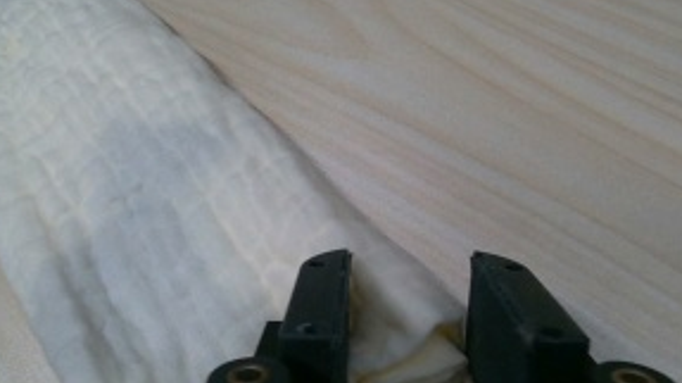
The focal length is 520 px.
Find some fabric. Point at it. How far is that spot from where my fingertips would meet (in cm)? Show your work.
Where the fingertips would meet: pixel (398, 284), depth ≈ 11.2 cm
Fabric: pixel (153, 208), depth ≈ 11.2 cm
Ahead = object depth - fingertip depth = 11.2 - 11.2 = 0.0 cm
Right of the fingertips ≈ -5.3 cm
Down from the fingertips ≈ -1.7 cm
Distance = sqrt(ahead^2 + right^2 + down^2) = sqrt(0.0^2 + (-5.3)^2 + (-1.7)^2) = 5.6 cm
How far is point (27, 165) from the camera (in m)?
0.13
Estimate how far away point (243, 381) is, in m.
0.07
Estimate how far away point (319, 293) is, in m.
0.08
